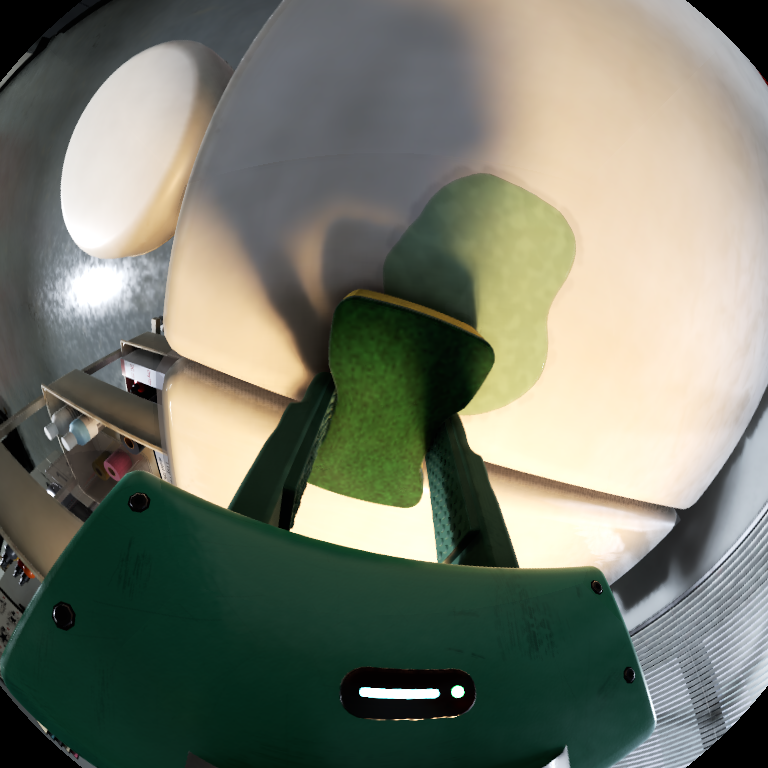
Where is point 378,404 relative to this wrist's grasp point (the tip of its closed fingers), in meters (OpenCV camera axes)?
(-0.003, 0.000, -0.028)

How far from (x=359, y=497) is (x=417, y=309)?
9.5 cm

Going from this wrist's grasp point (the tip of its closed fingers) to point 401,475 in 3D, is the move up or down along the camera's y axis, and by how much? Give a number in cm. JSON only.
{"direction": "down", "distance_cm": 3.4}

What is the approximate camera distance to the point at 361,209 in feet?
0.37

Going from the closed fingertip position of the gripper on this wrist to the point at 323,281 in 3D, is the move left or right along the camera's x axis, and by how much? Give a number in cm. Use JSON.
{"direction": "left", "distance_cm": 2.8}

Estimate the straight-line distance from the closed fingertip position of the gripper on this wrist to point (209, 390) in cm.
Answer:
11.2

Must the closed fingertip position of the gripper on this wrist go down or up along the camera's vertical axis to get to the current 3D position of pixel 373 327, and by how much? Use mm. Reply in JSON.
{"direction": "up", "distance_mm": 29}

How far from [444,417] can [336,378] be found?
0.153 feet

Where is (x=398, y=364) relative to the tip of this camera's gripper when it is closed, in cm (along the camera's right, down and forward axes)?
(0.5, -1.6, -3.6)

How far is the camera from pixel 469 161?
0.10m

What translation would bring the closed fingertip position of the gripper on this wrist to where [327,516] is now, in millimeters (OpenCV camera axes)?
(-41, 88, 50)

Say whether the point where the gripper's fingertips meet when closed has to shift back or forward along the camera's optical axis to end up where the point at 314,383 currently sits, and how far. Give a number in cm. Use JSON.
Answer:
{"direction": "back", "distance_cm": 3.0}

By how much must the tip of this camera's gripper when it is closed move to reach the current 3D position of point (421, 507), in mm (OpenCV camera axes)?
(25, 76, 42)

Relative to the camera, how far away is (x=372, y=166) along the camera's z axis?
10.5 cm

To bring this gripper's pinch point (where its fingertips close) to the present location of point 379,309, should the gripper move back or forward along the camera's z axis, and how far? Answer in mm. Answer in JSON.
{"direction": "back", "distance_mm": 44}

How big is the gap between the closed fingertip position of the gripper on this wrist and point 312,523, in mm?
124

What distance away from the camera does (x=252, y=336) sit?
5.52 inches

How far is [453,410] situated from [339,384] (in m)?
0.05

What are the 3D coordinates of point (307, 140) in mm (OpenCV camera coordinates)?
(-35, -111, 99)

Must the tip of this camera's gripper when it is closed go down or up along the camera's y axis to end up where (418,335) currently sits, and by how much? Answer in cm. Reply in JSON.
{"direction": "up", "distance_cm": 2.6}
